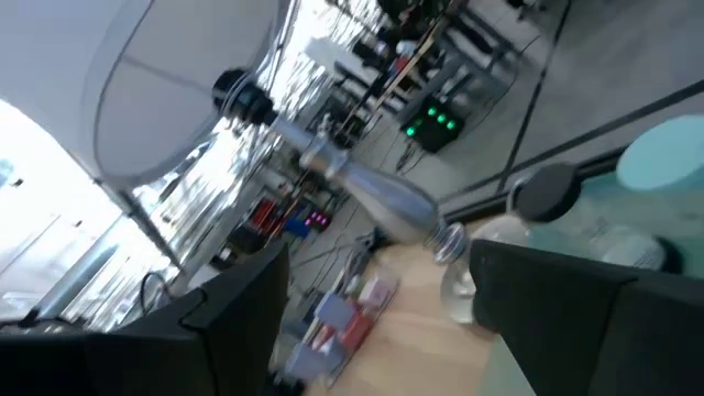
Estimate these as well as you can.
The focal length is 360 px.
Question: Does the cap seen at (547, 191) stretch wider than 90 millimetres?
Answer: no

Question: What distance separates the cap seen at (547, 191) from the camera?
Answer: 23.3 centimetres

